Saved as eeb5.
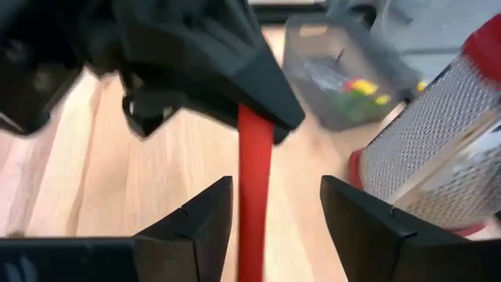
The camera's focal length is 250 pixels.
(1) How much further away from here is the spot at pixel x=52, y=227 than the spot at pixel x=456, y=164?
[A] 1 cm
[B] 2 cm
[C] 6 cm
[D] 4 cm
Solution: C
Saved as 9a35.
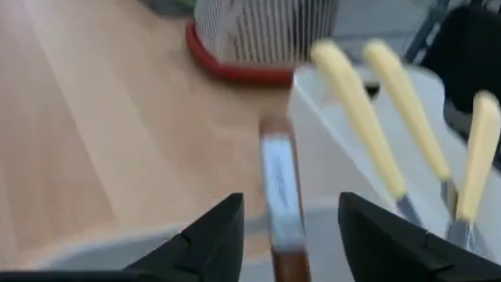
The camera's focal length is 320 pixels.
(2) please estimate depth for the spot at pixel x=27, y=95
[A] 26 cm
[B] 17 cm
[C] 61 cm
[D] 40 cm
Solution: A
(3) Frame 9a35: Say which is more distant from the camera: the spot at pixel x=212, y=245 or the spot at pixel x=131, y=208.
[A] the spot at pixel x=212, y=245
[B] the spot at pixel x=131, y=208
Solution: B
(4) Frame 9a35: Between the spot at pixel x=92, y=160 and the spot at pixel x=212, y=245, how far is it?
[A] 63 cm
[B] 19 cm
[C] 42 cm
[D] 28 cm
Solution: B
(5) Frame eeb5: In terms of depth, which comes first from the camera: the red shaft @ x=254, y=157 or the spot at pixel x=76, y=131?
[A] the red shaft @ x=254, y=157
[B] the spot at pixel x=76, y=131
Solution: A
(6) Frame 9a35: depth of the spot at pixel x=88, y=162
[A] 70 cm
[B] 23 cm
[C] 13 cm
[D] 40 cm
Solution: B
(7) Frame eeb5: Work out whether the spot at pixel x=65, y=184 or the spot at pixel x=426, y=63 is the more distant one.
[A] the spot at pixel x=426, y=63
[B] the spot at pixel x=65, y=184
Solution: A
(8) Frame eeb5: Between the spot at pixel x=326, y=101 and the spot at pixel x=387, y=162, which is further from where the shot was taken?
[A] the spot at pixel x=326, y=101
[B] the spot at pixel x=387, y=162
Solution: A
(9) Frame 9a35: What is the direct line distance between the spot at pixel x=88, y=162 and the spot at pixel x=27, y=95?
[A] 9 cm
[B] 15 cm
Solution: A
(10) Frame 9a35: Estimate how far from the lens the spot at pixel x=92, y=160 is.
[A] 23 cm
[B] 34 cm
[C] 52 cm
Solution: A
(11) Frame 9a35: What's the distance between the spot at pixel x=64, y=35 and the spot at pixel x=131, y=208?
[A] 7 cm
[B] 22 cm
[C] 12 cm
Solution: B
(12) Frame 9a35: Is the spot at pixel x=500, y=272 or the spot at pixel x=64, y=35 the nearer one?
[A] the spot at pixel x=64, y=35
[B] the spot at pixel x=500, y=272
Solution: B
